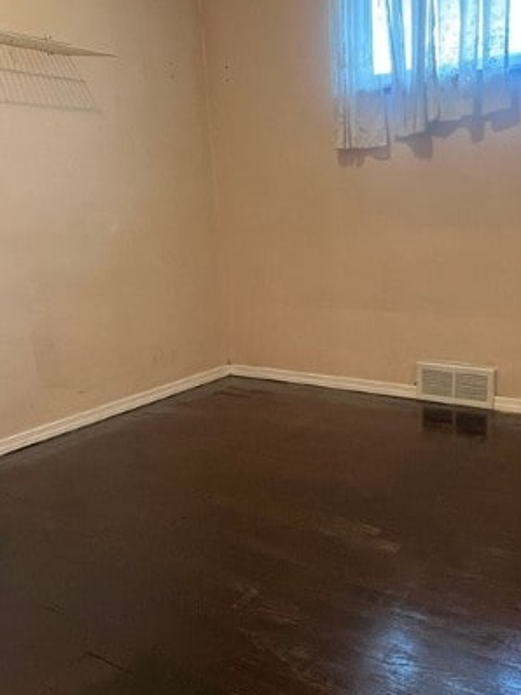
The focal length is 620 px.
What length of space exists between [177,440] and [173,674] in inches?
60.5

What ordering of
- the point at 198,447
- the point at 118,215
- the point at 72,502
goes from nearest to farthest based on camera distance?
the point at 72,502 < the point at 198,447 < the point at 118,215

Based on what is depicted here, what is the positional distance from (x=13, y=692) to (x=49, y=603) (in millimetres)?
328

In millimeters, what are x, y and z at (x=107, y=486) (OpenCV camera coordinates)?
(-568, 532, 2469)

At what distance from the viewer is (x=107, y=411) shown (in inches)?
131

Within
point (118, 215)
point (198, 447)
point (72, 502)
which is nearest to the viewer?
point (72, 502)

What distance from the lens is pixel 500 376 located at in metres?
2.93

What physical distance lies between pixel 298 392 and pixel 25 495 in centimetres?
153

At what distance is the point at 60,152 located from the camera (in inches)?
120

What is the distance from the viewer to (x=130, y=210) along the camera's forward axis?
3.37m

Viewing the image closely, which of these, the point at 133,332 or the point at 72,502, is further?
the point at 133,332

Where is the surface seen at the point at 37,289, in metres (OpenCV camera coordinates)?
(-1.00, -0.27, 3.02)

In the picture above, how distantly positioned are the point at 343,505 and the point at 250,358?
6.15ft

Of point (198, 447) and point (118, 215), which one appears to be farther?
point (118, 215)

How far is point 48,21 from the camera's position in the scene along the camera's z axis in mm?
2953

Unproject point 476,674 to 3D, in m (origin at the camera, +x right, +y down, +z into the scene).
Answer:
(0.47, 0.71, 1.28)

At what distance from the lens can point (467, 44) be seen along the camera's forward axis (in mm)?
2629

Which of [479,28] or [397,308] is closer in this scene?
[479,28]

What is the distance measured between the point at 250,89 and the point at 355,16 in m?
0.76

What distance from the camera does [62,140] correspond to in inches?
121

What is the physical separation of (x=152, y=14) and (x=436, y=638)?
3268 millimetres

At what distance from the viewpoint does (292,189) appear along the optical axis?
3465 mm

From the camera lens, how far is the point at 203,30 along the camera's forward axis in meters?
3.61
